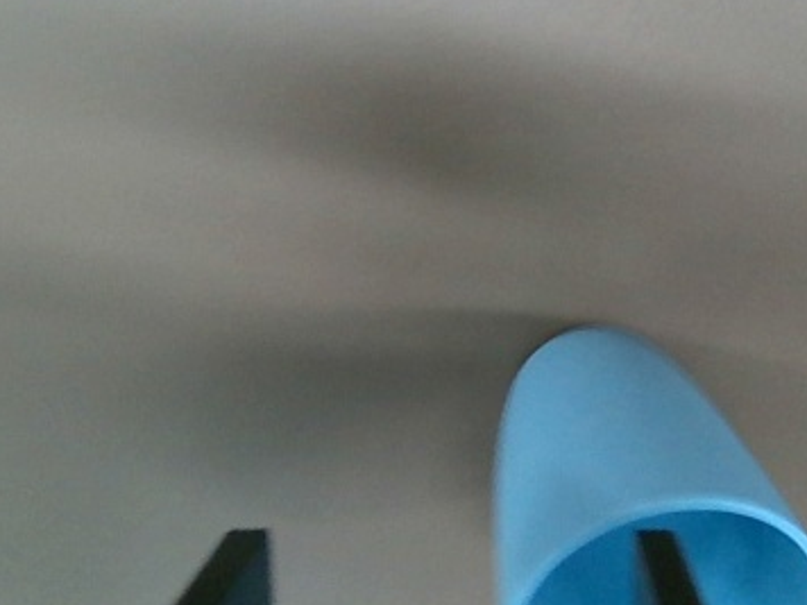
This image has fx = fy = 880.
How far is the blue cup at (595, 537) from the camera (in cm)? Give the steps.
Real size ≈ 6.8 cm
Edges: (497, 581), (758, 466)
Size in the image = √((758 − 497)² + (581 − 466)²) = 285 px
Depth = focal length × real size / size in the image = 880 × 6.8 / 285 = 21.0 cm
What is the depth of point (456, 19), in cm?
25.3
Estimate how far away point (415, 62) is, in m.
0.256
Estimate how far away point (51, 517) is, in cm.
29.4
